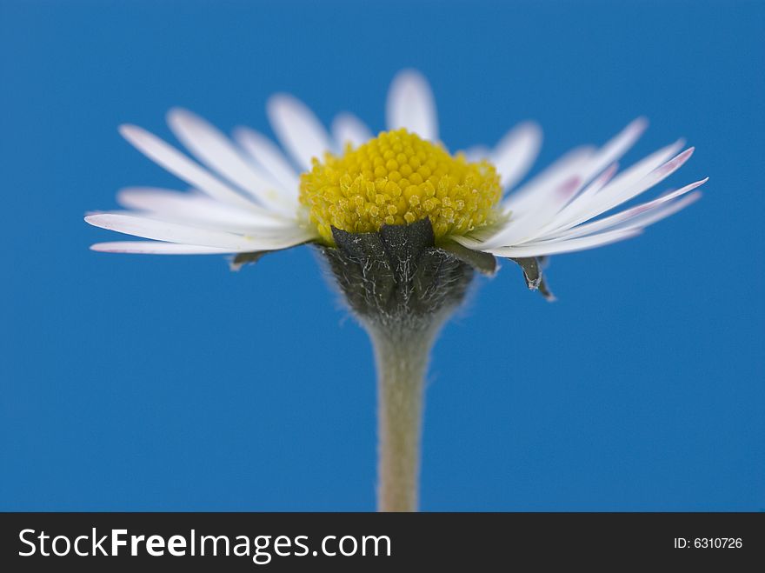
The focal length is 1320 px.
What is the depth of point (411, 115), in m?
0.06
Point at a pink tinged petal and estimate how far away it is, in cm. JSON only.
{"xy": [196, 234], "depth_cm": 4.7}
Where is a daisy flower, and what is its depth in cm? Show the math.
Pixel: (389, 223)
Edge pixels: (89, 214), (698, 196)
Size in the image = √((698 − 89)² + (214 − 196)²) = 609 px
Real size ≈ 2.3 cm
Distance from the camera = focal length × real size / size in the image = 1320 × 2.3 / 609 = 5.0 cm
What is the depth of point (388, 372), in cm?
5.1
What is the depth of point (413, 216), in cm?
4.7
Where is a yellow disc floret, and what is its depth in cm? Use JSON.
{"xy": [399, 187], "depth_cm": 4.8}
